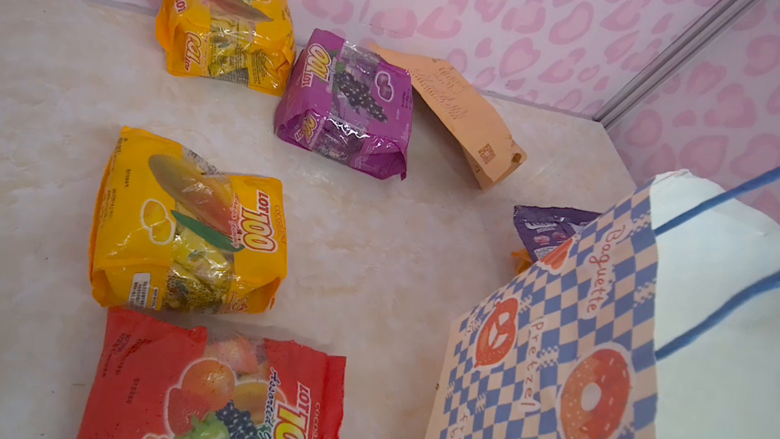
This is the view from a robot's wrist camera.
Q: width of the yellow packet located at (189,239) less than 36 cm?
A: Yes.
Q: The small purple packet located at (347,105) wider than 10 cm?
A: Yes.
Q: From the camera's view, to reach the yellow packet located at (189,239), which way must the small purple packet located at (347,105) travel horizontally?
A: Left.
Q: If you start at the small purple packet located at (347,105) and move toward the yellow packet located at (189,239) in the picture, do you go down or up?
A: Down.
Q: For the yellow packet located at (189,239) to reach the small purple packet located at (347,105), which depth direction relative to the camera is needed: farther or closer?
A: Farther.
